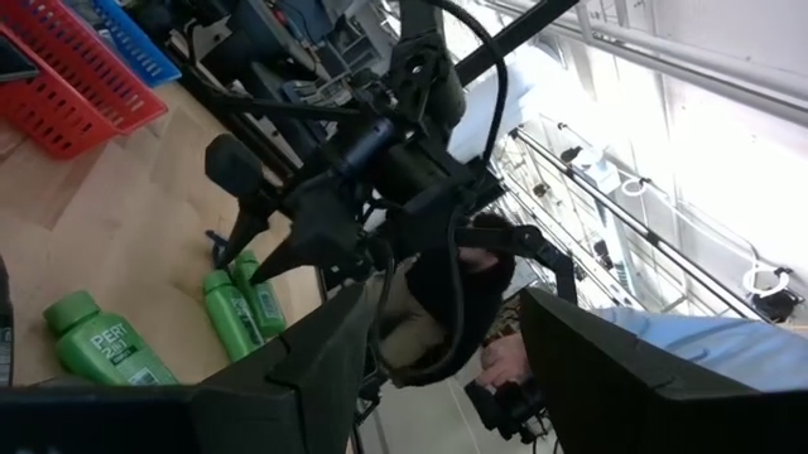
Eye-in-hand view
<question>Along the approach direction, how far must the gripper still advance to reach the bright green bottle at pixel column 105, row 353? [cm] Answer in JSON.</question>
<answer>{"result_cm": 9.8}</answer>
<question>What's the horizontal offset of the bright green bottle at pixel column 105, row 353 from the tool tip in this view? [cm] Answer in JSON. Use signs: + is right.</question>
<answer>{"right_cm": -18.5}</answer>
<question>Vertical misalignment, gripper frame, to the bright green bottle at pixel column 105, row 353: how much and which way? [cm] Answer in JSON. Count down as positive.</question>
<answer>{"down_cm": 9.2}</answer>
